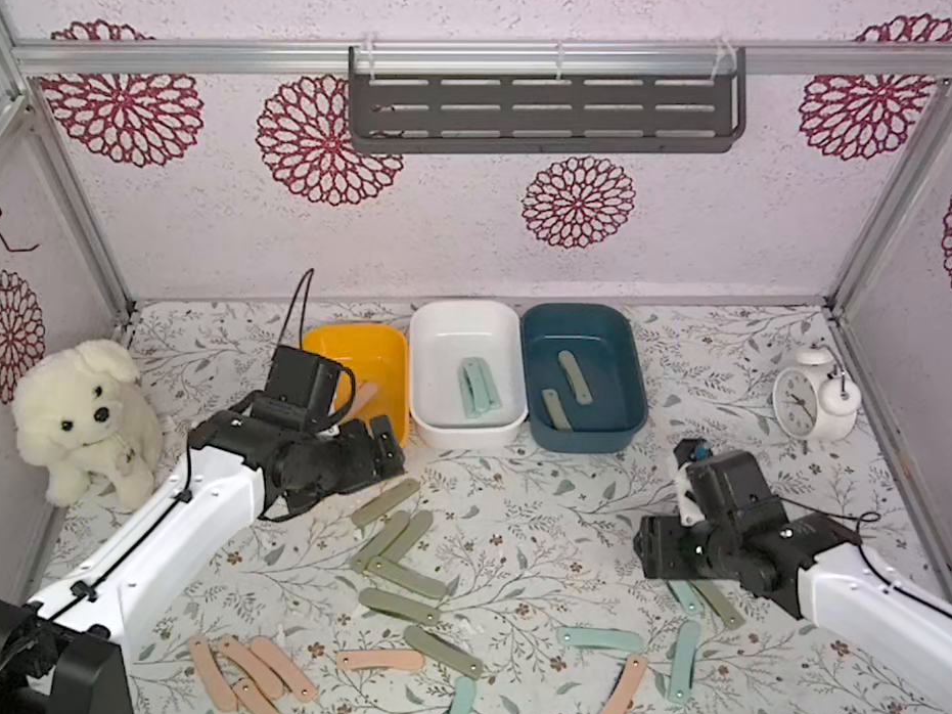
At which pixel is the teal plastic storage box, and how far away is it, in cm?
(606, 344), 115.6 cm
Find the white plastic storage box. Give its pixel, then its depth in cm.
(468, 357), 115.5 cm
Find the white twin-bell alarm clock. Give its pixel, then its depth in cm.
(815, 405), 98.5 cm
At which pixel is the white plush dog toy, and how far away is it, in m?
(82, 416), 0.881 m
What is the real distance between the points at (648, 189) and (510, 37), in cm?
32.0
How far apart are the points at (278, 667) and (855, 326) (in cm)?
104.3
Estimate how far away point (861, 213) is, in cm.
115.4
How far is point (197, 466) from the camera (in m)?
0.573
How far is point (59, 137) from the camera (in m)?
1.037
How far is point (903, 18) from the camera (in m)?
0.932
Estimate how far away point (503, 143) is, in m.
0.959
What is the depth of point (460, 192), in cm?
113.1
